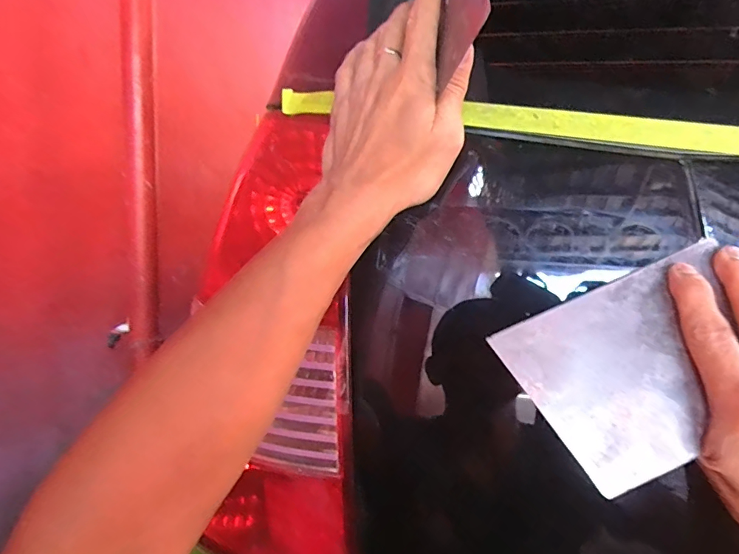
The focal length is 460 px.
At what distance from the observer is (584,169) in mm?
284

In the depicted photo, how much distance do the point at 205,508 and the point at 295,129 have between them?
0.958 ft

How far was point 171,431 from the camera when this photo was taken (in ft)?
0.745

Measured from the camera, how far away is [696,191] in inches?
10.42

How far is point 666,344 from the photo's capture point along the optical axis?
0.244 meters

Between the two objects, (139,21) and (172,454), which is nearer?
(172,454)

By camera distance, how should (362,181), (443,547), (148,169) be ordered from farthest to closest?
(148,169) > (443,547) > (362,181)

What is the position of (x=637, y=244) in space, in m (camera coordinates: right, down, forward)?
(0.165, -0.020, 0.272)

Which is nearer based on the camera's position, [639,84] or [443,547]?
[639,84]

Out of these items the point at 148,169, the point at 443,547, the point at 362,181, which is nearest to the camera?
the point at 362,181

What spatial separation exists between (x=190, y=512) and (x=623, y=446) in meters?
0.221

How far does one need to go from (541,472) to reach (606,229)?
355 millimetres

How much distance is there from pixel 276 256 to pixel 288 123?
17.6cm

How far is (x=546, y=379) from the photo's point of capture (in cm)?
25.2

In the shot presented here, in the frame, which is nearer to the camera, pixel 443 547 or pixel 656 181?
pixel 656 181

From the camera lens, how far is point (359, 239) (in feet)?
0.908

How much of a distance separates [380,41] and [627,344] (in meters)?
0.248

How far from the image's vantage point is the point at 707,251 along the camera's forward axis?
0.259 meters

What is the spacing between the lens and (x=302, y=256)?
0.259m

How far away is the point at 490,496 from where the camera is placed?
1.715 ft

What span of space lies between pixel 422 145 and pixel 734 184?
0.188 metres

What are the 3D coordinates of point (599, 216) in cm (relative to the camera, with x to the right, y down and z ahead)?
(14.4, -3.8, 27.8)

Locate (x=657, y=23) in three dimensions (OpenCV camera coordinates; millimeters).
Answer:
(194, -170, 296)
